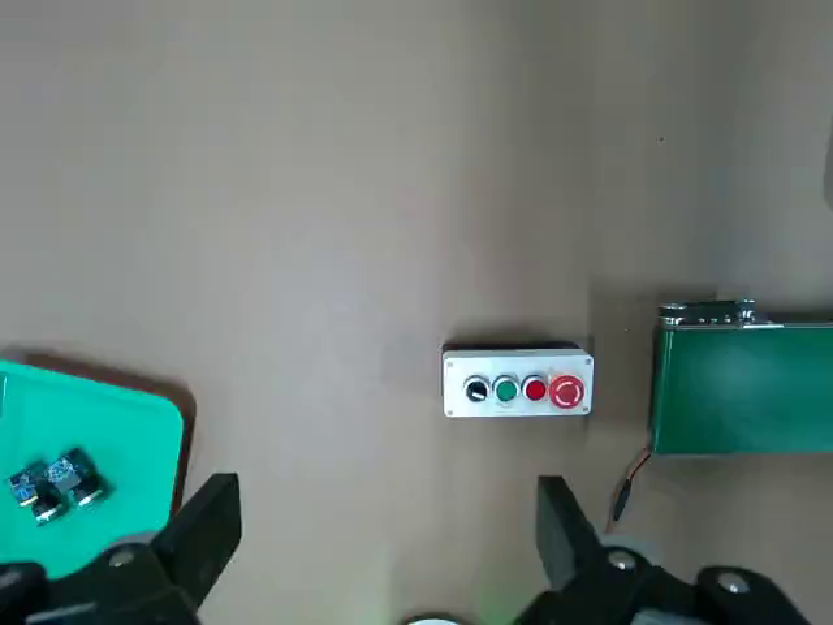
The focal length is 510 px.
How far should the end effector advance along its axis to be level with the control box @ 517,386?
411 mm.

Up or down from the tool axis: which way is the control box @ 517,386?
Down.

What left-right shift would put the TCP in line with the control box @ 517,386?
Right by 113 mm.

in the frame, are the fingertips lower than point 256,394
Yes.

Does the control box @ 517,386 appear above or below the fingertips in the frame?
Above.

